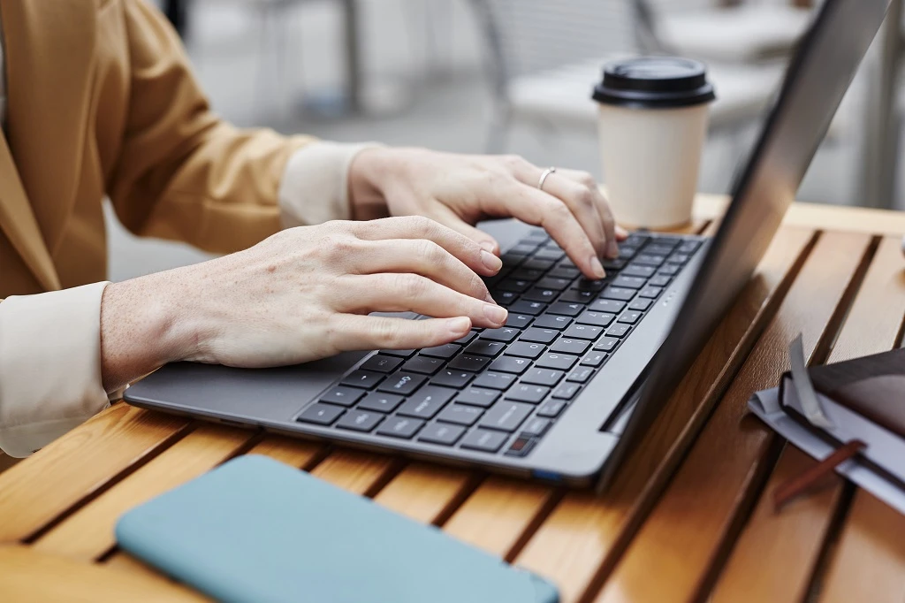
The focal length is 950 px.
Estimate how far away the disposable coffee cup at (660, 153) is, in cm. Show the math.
Edges: (653, 56), (653, 229)
Real size ≈ 17.3 cm
Size in pixels = 229 - 56 = 173 px
Distance from the camera = focal length × real size / size in pixels = 950 × 17.3 / 173 = 95.0 cm
